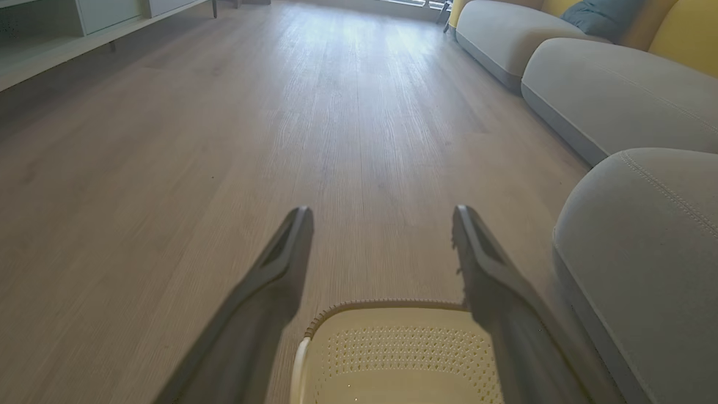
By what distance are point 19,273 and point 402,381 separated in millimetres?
719

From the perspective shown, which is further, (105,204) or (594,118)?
(594,118)

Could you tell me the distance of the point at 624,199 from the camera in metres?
0.542

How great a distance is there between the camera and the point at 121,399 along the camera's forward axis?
0.547m

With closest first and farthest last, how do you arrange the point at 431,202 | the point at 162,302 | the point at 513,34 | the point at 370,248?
the point at 162,302 < the point at 370,248 < the point at 431,202 < the point at 513,34

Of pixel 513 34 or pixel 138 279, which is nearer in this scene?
pixel 138 279

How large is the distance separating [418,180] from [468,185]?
15.6 cm

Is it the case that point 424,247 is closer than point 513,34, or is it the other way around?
point 424,247

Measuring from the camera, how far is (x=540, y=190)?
1.115m

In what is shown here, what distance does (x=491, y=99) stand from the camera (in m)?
1.726

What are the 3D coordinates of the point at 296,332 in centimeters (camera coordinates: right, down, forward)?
(-10.2, 21.7, 63.0)

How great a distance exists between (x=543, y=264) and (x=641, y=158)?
36.5cm

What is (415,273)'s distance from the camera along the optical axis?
77.7 centimetres

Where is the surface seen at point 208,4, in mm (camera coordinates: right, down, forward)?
(-1147, -1512, 2725)

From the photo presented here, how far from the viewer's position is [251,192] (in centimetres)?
95.1

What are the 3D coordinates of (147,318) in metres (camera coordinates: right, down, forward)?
(-0.356, 0.197, 0.653)

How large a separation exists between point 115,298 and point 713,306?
901 mm

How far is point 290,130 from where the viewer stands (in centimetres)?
124.5

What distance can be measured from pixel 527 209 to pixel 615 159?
0.445 meters

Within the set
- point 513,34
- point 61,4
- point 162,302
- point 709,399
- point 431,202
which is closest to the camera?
point 709,399

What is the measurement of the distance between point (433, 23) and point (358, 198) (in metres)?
2.928

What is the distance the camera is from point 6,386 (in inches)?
21.64

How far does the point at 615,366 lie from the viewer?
0.546 meters
